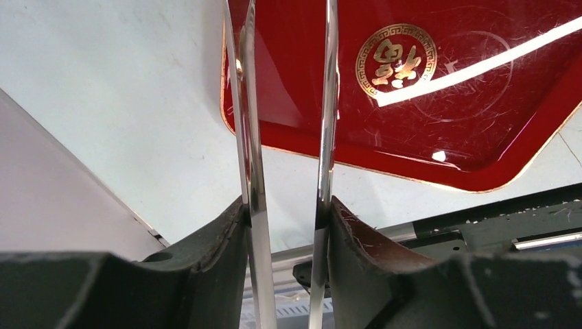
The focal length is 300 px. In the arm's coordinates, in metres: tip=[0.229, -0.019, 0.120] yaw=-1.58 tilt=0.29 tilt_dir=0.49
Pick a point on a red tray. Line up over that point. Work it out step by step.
Red tray: at (457, 138)
Spot straight below the gripper: (309, 106)
Offset right in the image: about 0.122 m
Offset up in the image: about -0.021 m
Image right, in the arm's axes = (cos(yaw), sin(yaw)) = (cos(-1.58), sin(-1.58)) = (-0.009, -1.000)
Image up, in the arm's axes = (-sin(yaw), cos(yaw)) = (1.000, -0.009)
Move = offset right * image right + offset up * image up = 0.122 * (-0.009, -1.000) + (-0.021) * (1.000, -0.009) = (-0.022, -0.122) m
Goal = tip + move = (0.229, -0.019) + (-0.022, -0.122) = (0.207, -0.141) m
Length of the move = sqrt((-0.022)^2 + (-0.122)^2) = 0.124 m
Lined up already (within 0.02 m)? 0.124 >= 0.02, so no
